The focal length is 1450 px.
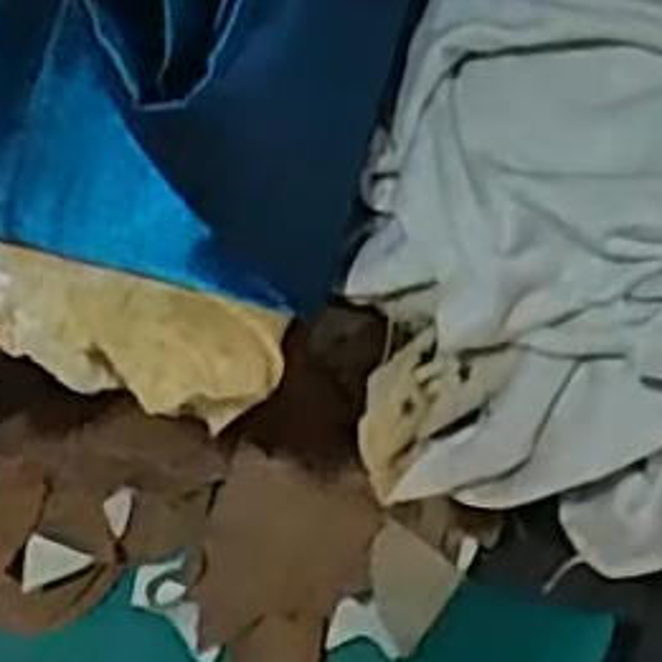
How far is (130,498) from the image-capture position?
77.5 centimetres

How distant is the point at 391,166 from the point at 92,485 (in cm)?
32.9

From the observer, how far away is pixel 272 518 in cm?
78.9

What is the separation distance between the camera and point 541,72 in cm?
49.2

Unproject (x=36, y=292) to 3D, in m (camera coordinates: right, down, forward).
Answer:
(-0.106, -0.014, 0.533)

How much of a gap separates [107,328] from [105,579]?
26.2cm

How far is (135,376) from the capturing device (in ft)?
1.71

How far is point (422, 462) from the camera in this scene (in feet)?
1.78

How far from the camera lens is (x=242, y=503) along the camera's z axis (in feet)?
2.58

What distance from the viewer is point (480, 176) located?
0.49 meters

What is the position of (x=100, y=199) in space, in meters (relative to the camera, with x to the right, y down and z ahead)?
(-0.080, -0.046, 0.514)

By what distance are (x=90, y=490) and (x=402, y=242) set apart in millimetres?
326

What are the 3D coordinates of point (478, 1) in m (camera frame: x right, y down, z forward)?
(0.051, -0.113, 0.499)

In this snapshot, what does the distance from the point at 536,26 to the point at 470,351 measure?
0.11 metres

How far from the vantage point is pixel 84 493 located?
770 mm

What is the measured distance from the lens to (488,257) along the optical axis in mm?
485
